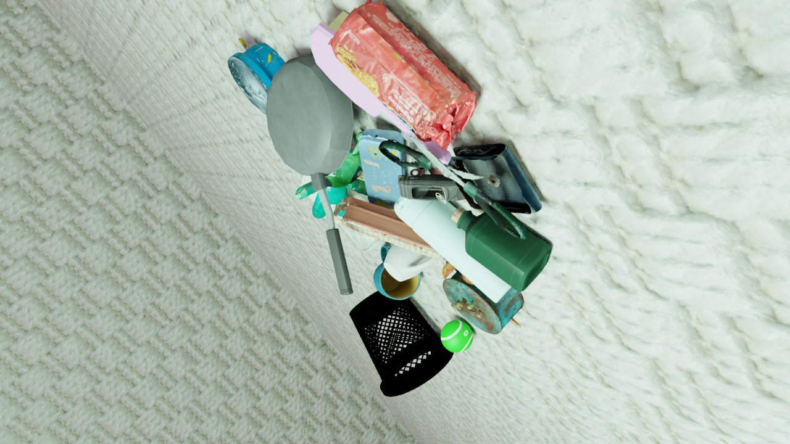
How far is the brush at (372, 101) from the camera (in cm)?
68.6
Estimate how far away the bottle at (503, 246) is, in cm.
73.0
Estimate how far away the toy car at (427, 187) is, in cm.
74.8
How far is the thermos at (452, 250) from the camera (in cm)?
81.0
